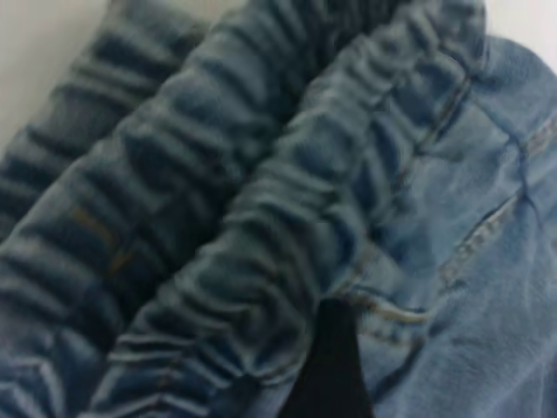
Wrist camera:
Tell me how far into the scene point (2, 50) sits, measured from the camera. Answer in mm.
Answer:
Its depth is about 194 millimeters.
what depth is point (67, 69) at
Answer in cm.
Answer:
It's 20.5 centimeters away.
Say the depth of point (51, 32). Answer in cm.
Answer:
Depth: 20.2 centimeters.
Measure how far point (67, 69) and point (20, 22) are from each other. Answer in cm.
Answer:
approx 2.2 centimeters
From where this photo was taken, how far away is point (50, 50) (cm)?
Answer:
Maybe 20.2 centimeters.
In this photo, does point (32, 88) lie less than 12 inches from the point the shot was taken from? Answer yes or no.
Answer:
yes
